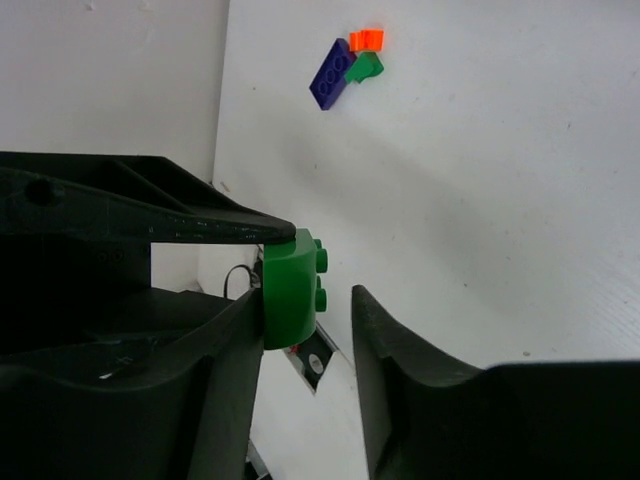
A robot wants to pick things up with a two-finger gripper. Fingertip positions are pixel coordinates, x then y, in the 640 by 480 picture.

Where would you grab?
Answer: [[337, 34], [355, 97]]

